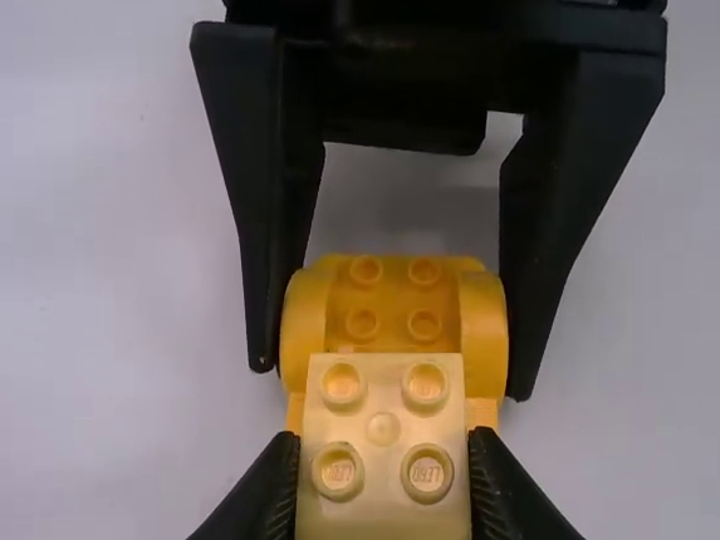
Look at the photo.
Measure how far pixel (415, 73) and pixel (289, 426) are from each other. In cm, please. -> ~8.3 centimetres.
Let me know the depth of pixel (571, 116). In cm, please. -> ~9.5 centimetres.
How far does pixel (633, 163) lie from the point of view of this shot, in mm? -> ~179 millimetres.
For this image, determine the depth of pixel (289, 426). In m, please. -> ~0.108 metres.
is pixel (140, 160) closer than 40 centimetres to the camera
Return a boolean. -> True
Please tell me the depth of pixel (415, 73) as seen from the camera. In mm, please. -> ~108 millimetres.
